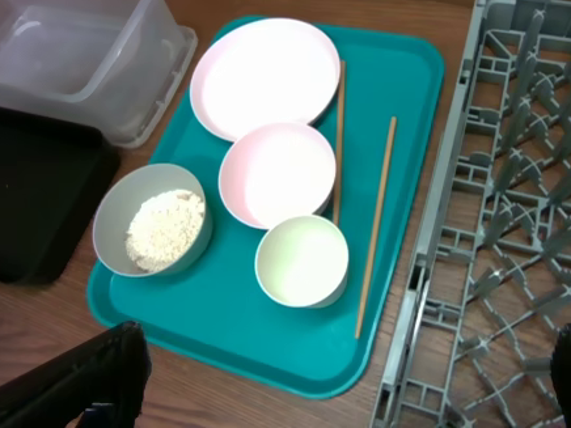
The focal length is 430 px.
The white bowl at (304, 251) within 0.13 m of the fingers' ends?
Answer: no
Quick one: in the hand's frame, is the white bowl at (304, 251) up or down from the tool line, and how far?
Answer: 0.122 m down
